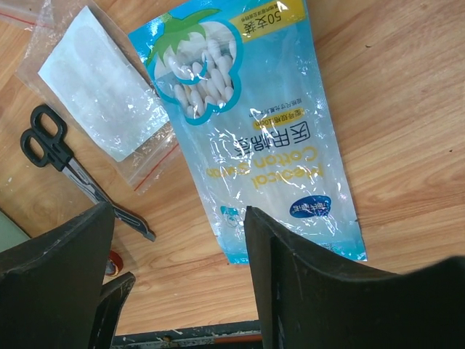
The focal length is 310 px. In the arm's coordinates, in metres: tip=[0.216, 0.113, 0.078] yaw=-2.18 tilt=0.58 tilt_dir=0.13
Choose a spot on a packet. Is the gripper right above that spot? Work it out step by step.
Packet: at (226, 51)
Going straight down, the gripper lands at: (215, 167)
Offset right in the image ≈ 0.004 m
Offset up in the image ≈ 0.066 m
Image right, in the arm's axes = (cos(yaw), sin(yaw)) = (cos(-2.18), sin(-2.18)) = (-0.572, -0.820)
Image up, in the arm's axes = (-sin(yaw), cos(yaw)) = (0.820, -0.572)
Move = offset right × image right + offset up × image up = 0.004 × (-0.572, -0.820) + 0.066 × (0.820, -0.572) = (0.052, -0.041) m
Target = tip + move = (0.216, 0.113) + (0.052, -0.041) = (0.268, 0.072) m
Length of the move = √(0.052² + (-0.041)²) = 0.066 m
Lined up (within 0.02 m)? 0.066 ≥ 0.02, so no
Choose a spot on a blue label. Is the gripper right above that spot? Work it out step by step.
Blue label: at (312, 206)
Going straight down, the gripper lands at: (215, 167)
Offset right in the image ≈ 0.059 m
Offset up in the image ≈ -0.018 m
Image right, in the arm's axes = (cos(yaw), sin(yaw)) = (cos(-2.18), sin(-2.18)) = (-0.572, -0.820)
Image up, in the arm's axes = (-sin(yaw), cos(yaw)) = (0.820, -0.572)
Move = offset right × image right + offset up × image up = 0.059 × (-0.572, -0.820) + (-0.018) × (0.820, -0.572) = (-0.049, -0.038) m
Target = tip + move = (0.216, 0.113) + (-0.049, -0.038) = (0.167, 0.075) m
Length of the move = √((-0.049)² + (-0.038)²) = 0.062 m
Lined up (within 0.02 m)? 0.062 ≥ 0.02, so no
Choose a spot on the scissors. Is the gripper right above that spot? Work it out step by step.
Scissors: at (57, 156)
Going straight down, the gripper lands at: (215, 167)
Offset right in the image ≈ -0.145 m
Offset up in the image ≈ -0.022 m (as if seen from straight overhead; perspective puts the point's pixel above the landing spot)
Image right, in the arm's axes = (cos(yaw), sin(yaw)) = (cos(-2.18), sin(-2.18)) = (-0.572, -0.820)
Image up, in the arm's axes = (-sin(yaw), cos(yaw)) = (0.820, -0.572)
Move = offset right × image right + offset up × image up = -0.145 × (-0.572, -0.820) + (-0.022) × (0.820, -0.572) = (0.065, 0.131) m
Target = tip + move = (0.216, 0.113) + (0.065, 0.131) = (0.281, 0.244) m
Length of the move = √(0.065² + 0.131²) = 0.146 m
Lined up (within 0.02 m)? 0.146 ≥ 0.02, so no
